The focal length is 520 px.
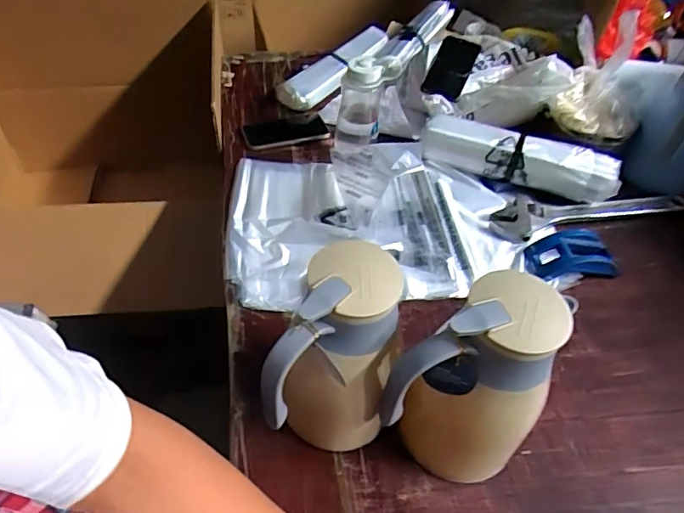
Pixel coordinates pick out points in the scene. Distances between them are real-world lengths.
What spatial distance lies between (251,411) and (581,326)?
47.5 centimetres

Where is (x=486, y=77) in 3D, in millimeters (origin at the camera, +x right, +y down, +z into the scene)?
(273, -341, 1011)

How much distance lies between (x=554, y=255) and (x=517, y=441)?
34.7cm

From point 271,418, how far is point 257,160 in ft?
1.813

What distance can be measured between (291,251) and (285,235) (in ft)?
0.097

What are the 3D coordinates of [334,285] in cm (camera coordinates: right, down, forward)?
(-0.7, 2.6, 45.8)

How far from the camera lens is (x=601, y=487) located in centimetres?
62.2

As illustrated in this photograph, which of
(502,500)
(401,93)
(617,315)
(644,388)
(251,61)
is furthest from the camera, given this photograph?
(251,61)

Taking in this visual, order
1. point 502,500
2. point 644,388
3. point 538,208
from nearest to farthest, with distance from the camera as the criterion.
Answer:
point 502,500
point 644,388
point 538,208

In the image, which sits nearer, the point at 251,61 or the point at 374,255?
the point at 374,255

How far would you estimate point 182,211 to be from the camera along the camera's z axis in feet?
3.547

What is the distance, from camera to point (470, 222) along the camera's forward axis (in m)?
0.880

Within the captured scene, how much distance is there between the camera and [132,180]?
1557 millimetres

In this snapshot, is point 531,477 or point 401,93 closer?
point 531,477

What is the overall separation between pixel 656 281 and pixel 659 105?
32.0cm

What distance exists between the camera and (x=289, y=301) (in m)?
0.750

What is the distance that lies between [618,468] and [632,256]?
1.224ft

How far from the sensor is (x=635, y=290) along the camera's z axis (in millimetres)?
825

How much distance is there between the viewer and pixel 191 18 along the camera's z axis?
4.282ft

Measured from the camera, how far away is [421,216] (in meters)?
0.881

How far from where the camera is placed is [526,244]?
0.851 meters

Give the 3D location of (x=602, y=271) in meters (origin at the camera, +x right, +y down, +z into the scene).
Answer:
(0.384, 0.022, 0.797)

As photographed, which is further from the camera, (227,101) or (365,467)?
(227,101)
